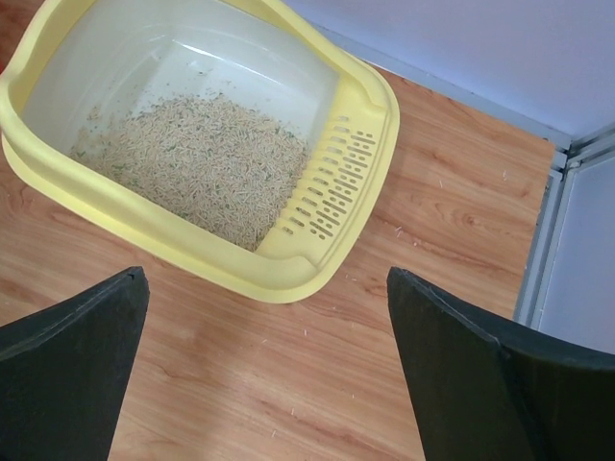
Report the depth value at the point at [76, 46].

41.3 cm

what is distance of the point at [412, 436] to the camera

47.6 cm

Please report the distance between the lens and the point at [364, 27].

55.4 cm

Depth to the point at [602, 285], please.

51.1 cm

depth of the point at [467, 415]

9.4 cm

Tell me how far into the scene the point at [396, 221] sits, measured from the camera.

52.6 cm

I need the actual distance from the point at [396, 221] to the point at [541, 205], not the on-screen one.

21.2 cm

